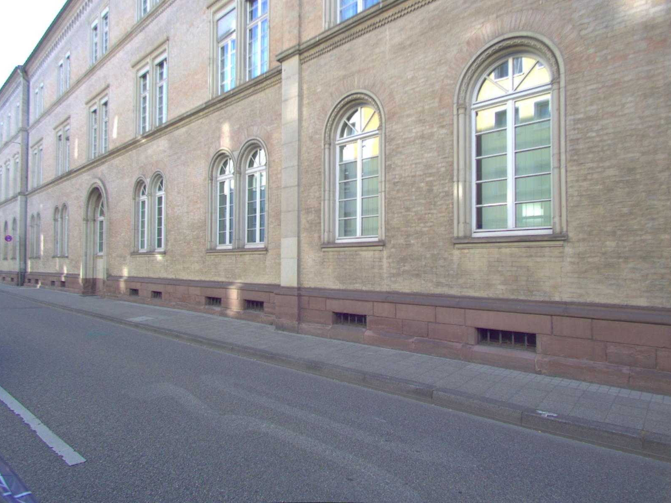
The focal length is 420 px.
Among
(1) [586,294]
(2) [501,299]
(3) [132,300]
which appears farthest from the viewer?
(3) [132,300]

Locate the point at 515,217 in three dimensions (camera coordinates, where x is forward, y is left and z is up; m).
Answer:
(6.18, -2.61, 0.47)

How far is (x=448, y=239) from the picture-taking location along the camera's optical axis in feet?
21.8

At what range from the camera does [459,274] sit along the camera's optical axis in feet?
21.4

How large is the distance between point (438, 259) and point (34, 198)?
28067 mm

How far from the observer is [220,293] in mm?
11216

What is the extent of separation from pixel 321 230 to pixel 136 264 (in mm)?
9754

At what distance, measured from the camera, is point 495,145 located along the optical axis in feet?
22.7

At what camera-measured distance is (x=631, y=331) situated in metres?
4.98

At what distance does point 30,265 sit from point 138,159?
16568 mm

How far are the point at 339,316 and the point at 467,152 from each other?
3.72 metres

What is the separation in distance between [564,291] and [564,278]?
0.15 m

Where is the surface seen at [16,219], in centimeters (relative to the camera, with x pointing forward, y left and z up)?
(2769, 2173, 214)

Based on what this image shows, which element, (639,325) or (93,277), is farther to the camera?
(93,277)

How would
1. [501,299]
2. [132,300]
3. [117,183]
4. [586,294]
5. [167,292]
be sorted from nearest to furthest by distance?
[586,294] < [501,299] < [167,292] < [132,300] < [117,183]

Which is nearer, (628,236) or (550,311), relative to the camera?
(628,236)

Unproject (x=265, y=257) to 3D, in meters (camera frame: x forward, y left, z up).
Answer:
(10.09, 1.69, -0.13)

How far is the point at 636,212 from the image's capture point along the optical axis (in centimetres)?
503

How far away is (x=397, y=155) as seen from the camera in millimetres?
7260

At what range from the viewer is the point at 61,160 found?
2184 centimetres

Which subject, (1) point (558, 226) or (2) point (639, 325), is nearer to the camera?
(2) point (639, 325)

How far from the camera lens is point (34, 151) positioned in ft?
85.7

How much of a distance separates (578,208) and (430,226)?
2.09m
